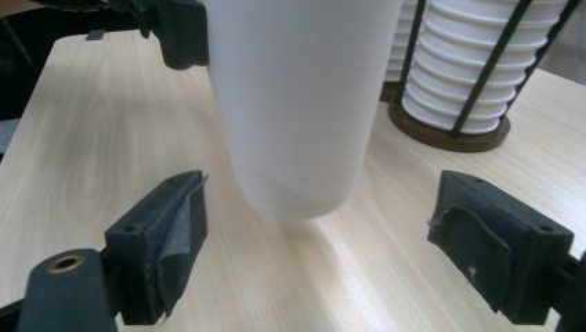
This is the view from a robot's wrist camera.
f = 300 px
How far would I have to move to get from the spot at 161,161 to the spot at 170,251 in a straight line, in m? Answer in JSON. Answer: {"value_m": 0.174}
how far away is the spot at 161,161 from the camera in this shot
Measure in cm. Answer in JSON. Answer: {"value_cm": 22.7}
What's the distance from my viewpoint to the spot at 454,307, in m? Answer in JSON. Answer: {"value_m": 0.147}
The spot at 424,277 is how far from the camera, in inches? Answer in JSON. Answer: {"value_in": 6.3}
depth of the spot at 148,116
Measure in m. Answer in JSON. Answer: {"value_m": 0.277}
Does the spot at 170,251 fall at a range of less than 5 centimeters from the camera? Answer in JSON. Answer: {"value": false}
